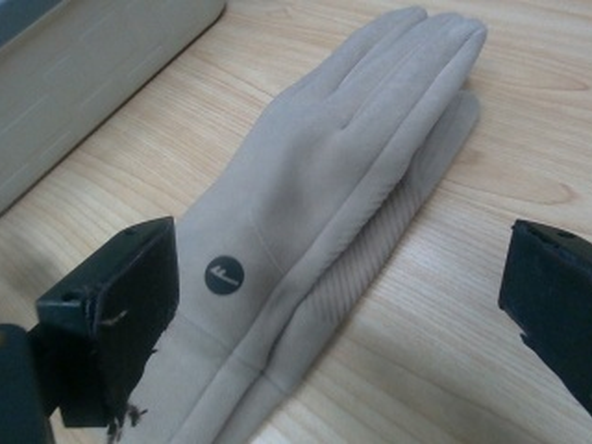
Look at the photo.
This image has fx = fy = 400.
What's the z-distance of the spot at pixel (74, 319) from the camera, in centimeters? -> Around 6.3 cm
Distance of the spot at pixel (515, 380) relative to the spot at pixel (420, 250), in centimeters? -> Around 6.0 cm
The spot at pixel (515, 380) — depth, in centimeters? -> Around 14.2 cm
Would you say the spot at pixel (252, 419) sits under 10 cm away from the camera? Write 1 for yes and 0 for no. -> 0
How far are the spot at pixel (459, 380) and the spot at pixel (74, 319) from each other, in centimeters? -> Around 13.3 cm
Need to know the nearer one: the spot at pixel (17, 256) or the spot at pixel (420, 250). -> The spot at pixel (420, 250)
In this picture, how far from the camera is the spot at pixel (378, 224), in centimeters? -> Around 18.0 cm
